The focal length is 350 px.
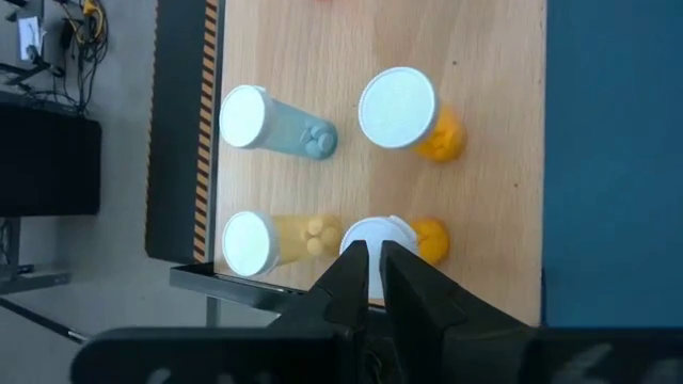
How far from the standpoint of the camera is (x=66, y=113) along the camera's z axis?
2.304m

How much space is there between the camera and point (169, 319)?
190.8 cm

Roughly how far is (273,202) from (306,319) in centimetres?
16.0

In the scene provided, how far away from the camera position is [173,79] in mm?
1910

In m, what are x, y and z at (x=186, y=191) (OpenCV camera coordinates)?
(-0.845, -0.020, 1.837)

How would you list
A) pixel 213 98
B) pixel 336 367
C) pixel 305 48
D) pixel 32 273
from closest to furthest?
pixel 336 367 → pixel 305 48 → pixel 213 98 → pixel 32 273

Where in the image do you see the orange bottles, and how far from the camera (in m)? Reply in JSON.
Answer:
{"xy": [397, 109], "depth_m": 0.113}

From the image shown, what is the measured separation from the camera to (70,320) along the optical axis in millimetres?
2441

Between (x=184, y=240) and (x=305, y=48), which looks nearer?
(x=305, y=48)

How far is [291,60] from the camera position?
0.691ft

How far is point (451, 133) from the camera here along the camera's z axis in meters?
0.150

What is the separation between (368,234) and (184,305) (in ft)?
6.632

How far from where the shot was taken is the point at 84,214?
2.366m

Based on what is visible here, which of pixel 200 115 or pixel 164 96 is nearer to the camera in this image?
pixel 200 115

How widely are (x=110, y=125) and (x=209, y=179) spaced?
1.047 meters

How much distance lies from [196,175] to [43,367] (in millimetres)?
2240

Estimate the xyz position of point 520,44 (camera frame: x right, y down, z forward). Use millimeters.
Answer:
(77, -67, 151)

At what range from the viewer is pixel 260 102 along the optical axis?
140 mm
